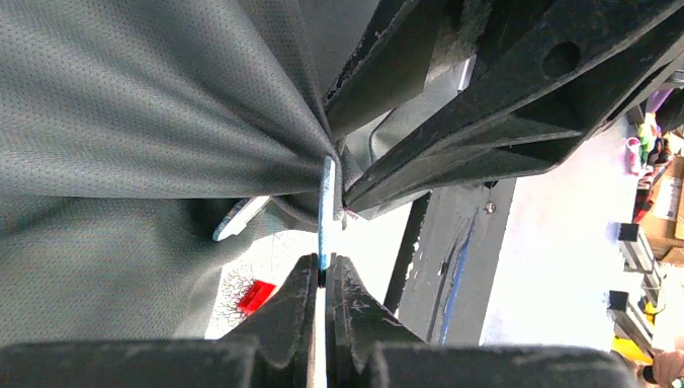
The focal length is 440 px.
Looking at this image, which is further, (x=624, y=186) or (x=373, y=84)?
(x=624, y=186)

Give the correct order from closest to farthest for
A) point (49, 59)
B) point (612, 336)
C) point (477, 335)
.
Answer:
1. point (49, 59)
2. point (477, 335)
3. point (612, 336)

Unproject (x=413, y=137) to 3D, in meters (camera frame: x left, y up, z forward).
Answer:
(-0.021, 0.017, 0.129)

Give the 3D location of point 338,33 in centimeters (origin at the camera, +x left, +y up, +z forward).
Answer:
(0.2, 7.9, 22.0)

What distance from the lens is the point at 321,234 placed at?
0.125 m

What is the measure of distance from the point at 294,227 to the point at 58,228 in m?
0.107

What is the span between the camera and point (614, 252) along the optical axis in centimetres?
67.0

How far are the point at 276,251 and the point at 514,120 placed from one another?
12.6cm

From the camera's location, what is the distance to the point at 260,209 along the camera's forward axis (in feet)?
0.603

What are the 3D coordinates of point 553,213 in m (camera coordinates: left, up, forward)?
(-0.231, -0.021, 0.475)

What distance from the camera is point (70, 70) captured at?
0.407 ft

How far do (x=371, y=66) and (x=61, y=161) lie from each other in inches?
3.87

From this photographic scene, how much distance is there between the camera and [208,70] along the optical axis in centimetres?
13.5

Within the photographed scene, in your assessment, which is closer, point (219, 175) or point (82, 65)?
point (82, 65)

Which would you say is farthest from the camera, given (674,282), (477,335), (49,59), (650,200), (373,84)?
(650,200)

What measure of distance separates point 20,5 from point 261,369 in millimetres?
133

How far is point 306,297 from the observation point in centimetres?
9.9

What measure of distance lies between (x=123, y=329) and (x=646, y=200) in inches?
55.35

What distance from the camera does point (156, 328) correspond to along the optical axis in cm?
15.1

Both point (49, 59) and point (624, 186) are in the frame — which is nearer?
point (49, 59)

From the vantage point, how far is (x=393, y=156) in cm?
13.2

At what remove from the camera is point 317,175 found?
15.2 cm

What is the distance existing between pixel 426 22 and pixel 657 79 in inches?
2.70
